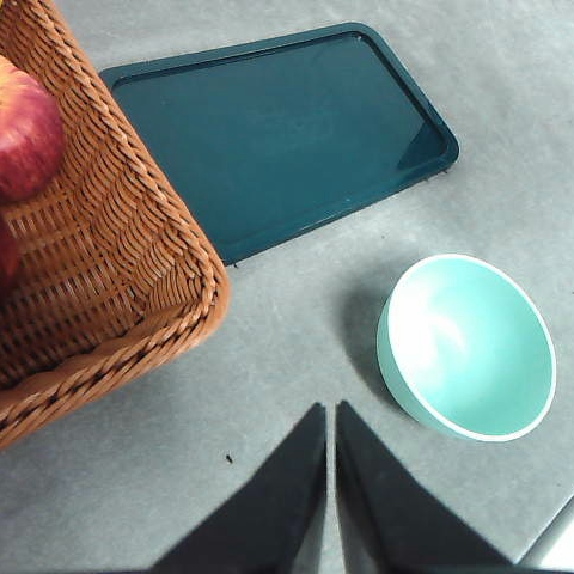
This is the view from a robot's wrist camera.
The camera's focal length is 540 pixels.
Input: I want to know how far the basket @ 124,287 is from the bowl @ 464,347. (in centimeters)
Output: I'd say 24.0 cm.
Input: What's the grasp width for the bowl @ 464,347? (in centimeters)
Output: My estimate is 11.8 cm.
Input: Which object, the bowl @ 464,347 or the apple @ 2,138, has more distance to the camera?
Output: The bowl sits farther back.
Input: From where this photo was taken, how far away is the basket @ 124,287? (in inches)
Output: I'd estimate 12.5 in.
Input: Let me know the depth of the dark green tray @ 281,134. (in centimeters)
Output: 41.6 cm from the camera.
